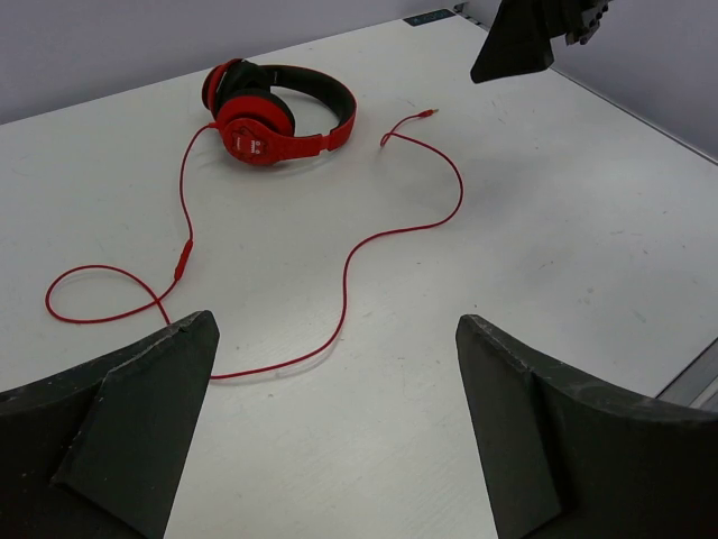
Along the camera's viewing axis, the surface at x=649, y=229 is 51.4 cm out.
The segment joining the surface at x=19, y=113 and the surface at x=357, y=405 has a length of 59.3 cm.
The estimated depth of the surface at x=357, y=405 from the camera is 37.0 cm.
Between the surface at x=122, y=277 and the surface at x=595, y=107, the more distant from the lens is the surface at x=595, y=107.
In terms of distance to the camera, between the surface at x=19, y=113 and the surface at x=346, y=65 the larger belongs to the surface at x=346, y=65.
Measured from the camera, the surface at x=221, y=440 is 34.7 cm away.
